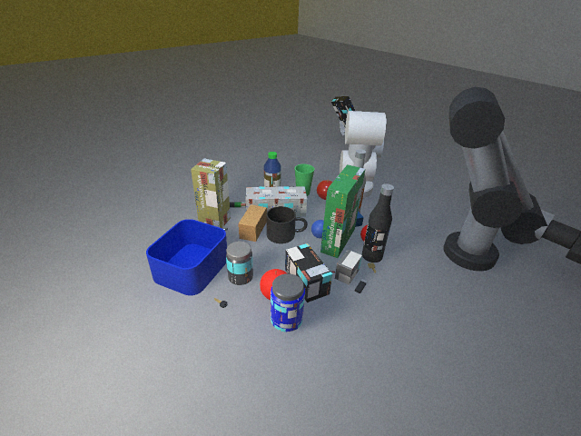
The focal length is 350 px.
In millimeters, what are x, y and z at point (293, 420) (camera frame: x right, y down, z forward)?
(6, 369, 642)

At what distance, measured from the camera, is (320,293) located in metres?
0.87

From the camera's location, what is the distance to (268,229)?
104.2 cm

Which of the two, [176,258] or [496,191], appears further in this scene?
[176,258]

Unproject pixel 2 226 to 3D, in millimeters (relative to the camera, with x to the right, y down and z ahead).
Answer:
(-877, 26, 1068)

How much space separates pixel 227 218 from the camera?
1.12 meters

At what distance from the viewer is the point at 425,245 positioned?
1.06 metres

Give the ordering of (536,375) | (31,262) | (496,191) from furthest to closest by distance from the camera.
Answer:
(31,262) > (496,191) > (536,375)

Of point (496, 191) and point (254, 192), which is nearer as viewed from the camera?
point (496, 191)

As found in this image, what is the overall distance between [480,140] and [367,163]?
0.44 m

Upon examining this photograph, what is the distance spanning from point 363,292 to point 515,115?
1.83m

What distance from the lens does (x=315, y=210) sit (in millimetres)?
1199

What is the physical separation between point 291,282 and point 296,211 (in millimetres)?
421

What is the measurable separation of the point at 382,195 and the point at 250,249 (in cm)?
36.0

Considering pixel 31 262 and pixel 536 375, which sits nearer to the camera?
pixel 536 375

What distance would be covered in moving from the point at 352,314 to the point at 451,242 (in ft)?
1.33

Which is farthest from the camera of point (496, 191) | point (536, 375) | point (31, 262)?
point (31, 262)

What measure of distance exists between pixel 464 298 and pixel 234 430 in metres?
0.63

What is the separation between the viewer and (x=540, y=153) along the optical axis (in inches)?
64.76

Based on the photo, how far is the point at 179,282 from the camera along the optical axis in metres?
0.85

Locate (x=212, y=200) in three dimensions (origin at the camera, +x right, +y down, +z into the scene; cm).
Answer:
(-22.7, -5.2, 102.5)

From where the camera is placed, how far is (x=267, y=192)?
1.15 metres

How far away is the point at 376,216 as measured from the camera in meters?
0.92
